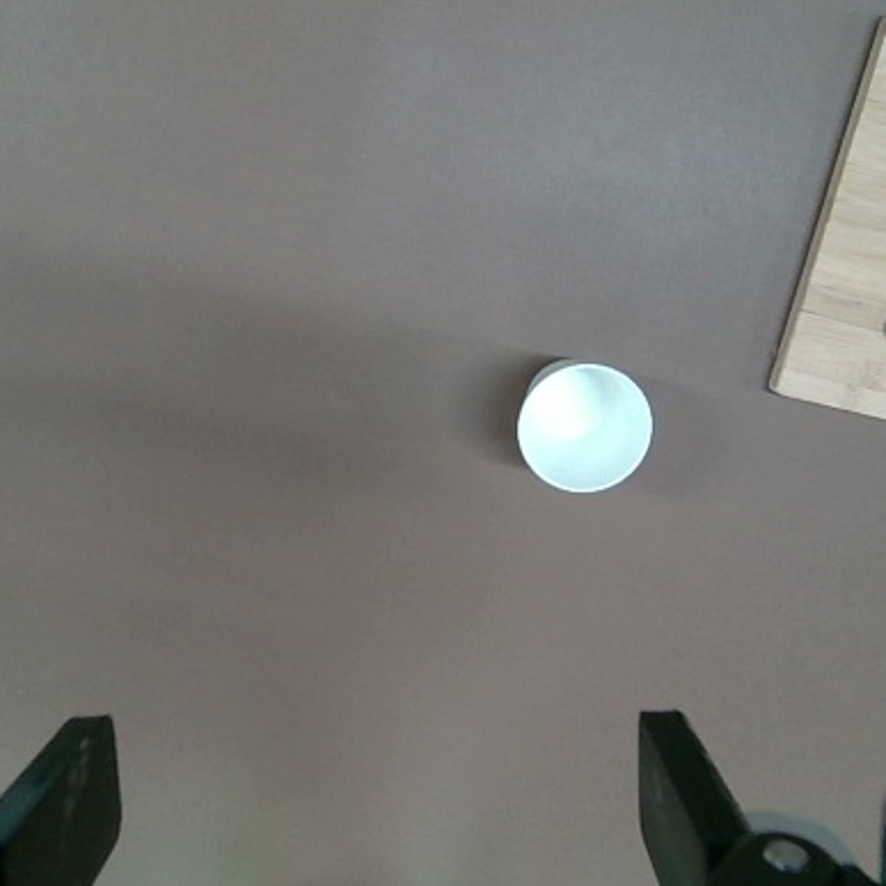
How far does the TCP still need to travel forward to reach the level of the white cup @ (584,424), in mm? Answer: ~423 mm
Identify whether the white cup @ (584,424) is left or right of the gripper in the image. Answer: Right
